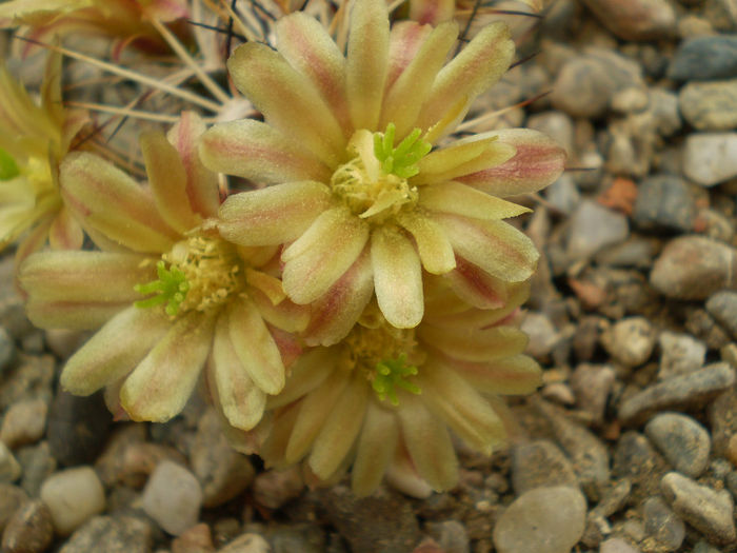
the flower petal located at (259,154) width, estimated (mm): 5
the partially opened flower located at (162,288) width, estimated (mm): 28
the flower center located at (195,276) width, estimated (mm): 6
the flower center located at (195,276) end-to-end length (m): 0.010
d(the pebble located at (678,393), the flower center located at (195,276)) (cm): 5.2
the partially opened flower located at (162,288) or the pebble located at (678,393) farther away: pebble
